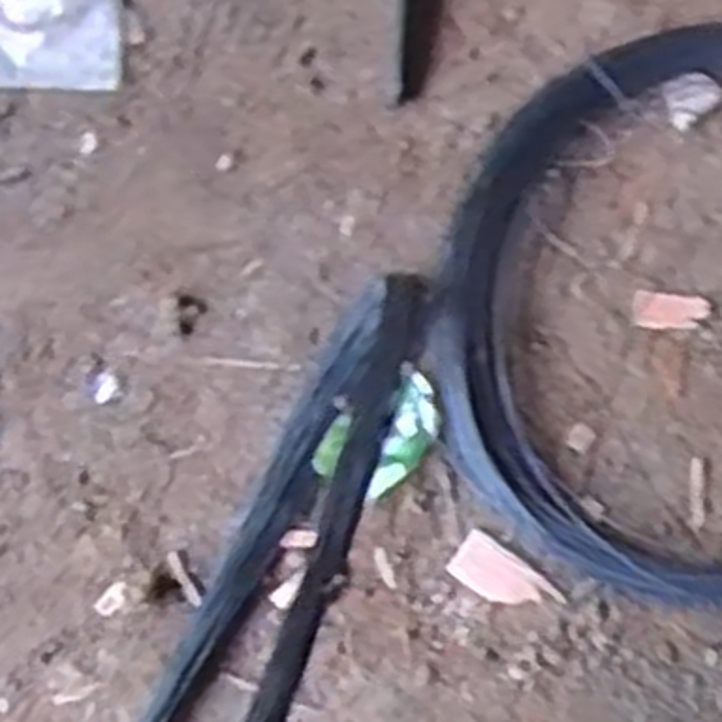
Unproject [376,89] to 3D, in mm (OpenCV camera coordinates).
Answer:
(9, -152, 760)

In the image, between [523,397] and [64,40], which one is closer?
[523,397]

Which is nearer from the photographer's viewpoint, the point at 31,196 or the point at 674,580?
the point at 674,580

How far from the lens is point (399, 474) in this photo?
702 millimetres

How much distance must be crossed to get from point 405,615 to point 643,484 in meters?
0.140

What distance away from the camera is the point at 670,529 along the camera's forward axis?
682 mm

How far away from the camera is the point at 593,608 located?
0.680 meters

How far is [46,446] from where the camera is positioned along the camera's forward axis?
74.7 cm

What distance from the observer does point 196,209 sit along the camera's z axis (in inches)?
29.83

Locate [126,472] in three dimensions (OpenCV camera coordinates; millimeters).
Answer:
(-124, 59, 736)

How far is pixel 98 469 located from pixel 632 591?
0.289 meters

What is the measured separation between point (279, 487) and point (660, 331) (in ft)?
0.703

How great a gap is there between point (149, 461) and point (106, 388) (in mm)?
47

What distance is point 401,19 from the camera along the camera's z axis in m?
0.763

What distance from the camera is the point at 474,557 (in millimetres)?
699

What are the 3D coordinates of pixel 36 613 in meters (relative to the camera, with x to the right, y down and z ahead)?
(-0.170, 0.133, 0.734)

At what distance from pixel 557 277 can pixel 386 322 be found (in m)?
0.104

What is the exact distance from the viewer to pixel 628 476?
69.5 cm

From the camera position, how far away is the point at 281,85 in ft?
2.517

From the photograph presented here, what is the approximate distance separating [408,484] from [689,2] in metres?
0.313

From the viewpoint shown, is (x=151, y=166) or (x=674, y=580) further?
(x=151, y=166)
